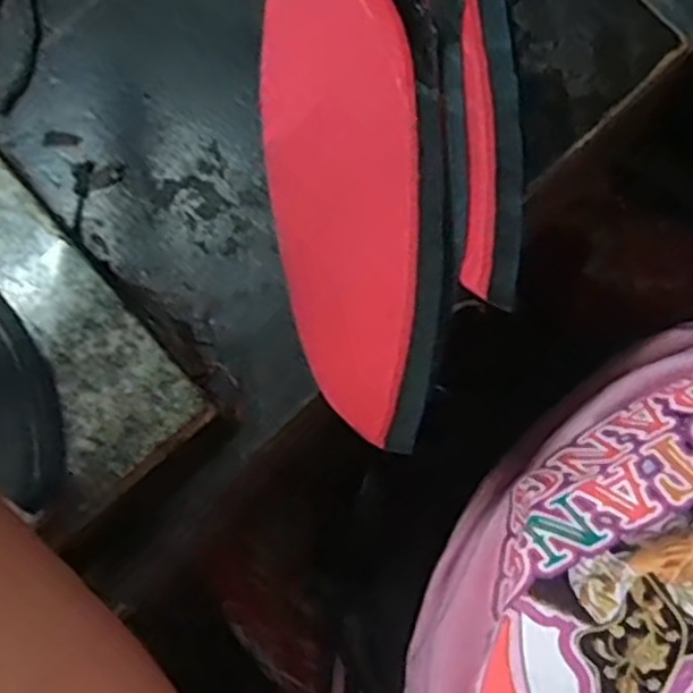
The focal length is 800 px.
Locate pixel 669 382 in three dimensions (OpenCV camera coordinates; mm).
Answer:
(145, 16, 349)

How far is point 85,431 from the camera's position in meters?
0.29

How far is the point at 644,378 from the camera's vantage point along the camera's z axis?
36.6cm

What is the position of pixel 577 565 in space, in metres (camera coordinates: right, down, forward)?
(0.084, 0.079, 0.288)

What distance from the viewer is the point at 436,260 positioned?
0.997ft

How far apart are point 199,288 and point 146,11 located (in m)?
0.13

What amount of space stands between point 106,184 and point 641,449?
244mm

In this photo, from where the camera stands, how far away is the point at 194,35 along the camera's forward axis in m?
0.34

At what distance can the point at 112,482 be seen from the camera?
28.9 cm

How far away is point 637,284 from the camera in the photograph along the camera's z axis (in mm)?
515

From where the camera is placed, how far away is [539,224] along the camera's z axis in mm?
617

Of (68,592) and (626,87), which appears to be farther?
(626,87)

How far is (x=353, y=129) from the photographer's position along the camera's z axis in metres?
0.31

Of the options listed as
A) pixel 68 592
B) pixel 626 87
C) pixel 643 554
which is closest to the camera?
pixel 68 592

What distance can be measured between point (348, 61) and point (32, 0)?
0.482 ft

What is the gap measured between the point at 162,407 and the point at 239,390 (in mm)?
31

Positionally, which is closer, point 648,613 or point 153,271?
point 648,613

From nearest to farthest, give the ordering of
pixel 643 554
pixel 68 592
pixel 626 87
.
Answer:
pixel 68 592
pixel 643 554
pixel 626 87

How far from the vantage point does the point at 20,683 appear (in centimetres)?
22.5

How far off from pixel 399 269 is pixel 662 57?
0.471 ft

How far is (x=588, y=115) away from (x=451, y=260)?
0.08 meters

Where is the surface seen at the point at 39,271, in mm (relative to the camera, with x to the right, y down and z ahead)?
(-115, -28, 307)

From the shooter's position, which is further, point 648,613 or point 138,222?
point 138,222
